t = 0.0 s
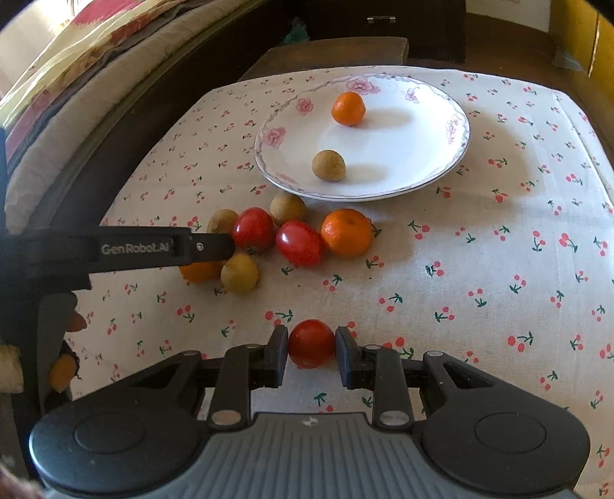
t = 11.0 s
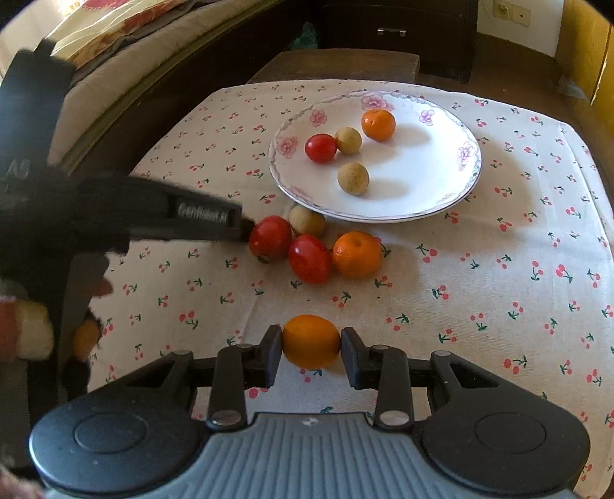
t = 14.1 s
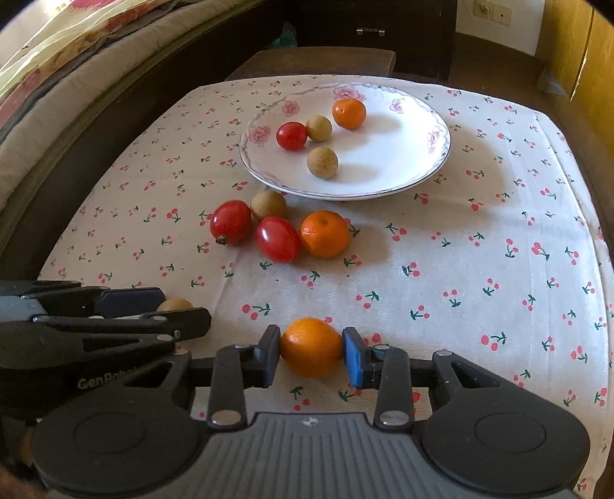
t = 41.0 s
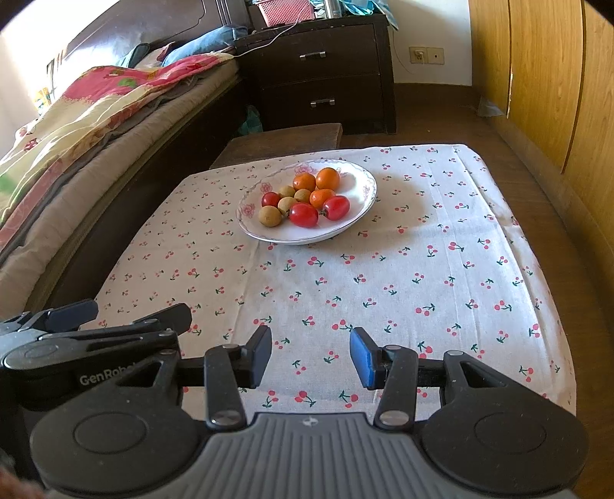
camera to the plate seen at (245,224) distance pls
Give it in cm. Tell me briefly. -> The depth of the plate seen at (245,224) is 34.9 centimetres.
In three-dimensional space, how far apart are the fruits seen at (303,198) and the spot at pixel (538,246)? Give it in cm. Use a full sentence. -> The Euclidean distance from the fruits seen at (303,198) to the spot at pixel (538,246) measures 61.9 centimetres.
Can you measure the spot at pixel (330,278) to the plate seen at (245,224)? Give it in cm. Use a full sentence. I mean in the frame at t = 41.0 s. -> The distance of the spot at pixel (330,278) from the plate seen at (245,224) is about 12.9 centimetres.
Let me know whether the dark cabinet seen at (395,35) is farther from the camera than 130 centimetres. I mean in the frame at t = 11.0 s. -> no
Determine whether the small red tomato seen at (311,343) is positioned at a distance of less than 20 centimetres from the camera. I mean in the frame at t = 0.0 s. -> yes
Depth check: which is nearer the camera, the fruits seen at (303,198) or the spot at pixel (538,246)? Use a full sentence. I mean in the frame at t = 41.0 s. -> Between the fruits seen at (303,198) and the spot at pixel (538,246), the lens is nearest to the fruits seen at (303,198).
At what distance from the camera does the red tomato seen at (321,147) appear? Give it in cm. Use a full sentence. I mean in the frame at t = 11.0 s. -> Along the camera's viewing axis, the red tomato seen at (321,147) is 23.5 centimetres out.
